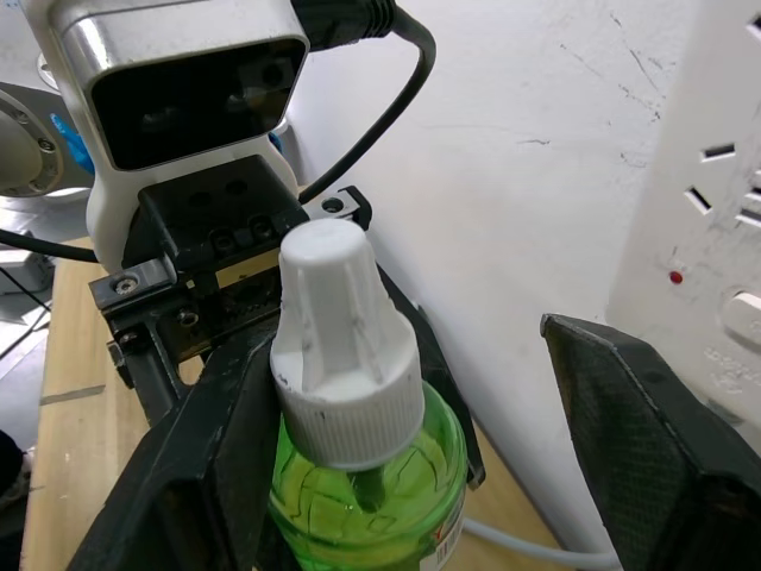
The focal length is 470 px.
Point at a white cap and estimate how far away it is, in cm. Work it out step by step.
Position in the image: (345, 359)
Endpoints: (310, 223), (372, 466)
Size in the image = sqrt((372 - 310)^2 + (466 - 223)^2) = 251 px
Actual size: about 4.4 cm
Depth = focal length * actual size / size in the image = 470 * 4.4 / 251 = 8.2 cm
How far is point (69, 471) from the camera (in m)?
0.324
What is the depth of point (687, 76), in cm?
11.4
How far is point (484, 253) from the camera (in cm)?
32.2
